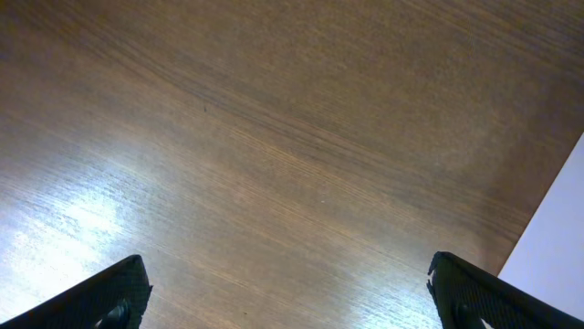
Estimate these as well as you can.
Quick one: depth of the spot at pixel (172, 258)?
(A) 345 mm
(B) 582 mm
(C) 983 mm
=> A
Quick one: depth of the spot at pixel (275, 222)?
(A) 91 mm
(B) 172 mm
(C) 614 mm
(D) 325 mm
=> D
Quick one: depth of the spot at pixel (164, 69)?
(A) 308 mm
(B) 141 mm
(C) 64 mm
=> A
Quick one: depth of the spot at pixel (235, 309)?
(A) 565 mm
(B) 348 mm
=> B
